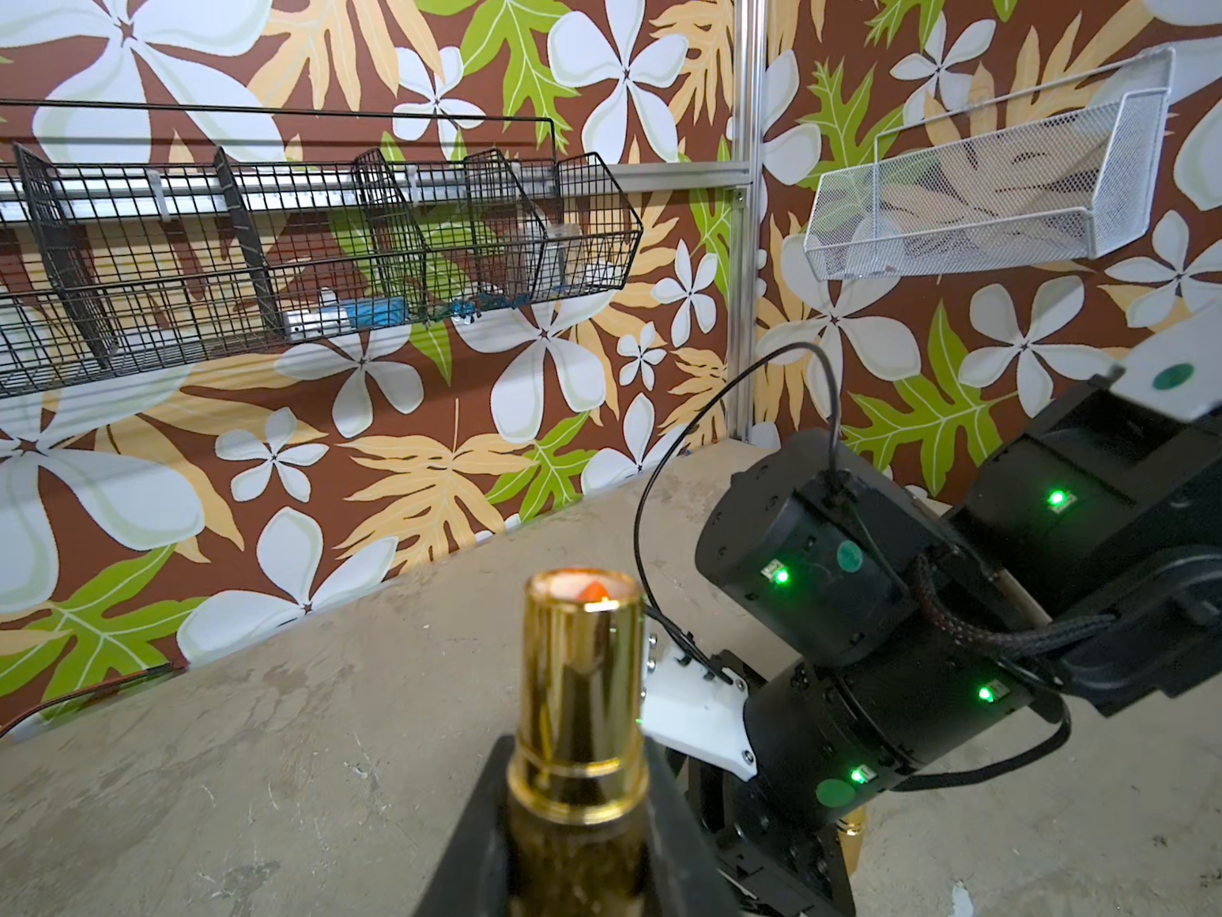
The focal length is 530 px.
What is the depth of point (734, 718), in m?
0.25
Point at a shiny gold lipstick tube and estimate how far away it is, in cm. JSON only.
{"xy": [577, 775], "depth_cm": 6.6}
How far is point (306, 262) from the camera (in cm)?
48.8
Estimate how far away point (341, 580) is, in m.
0.62
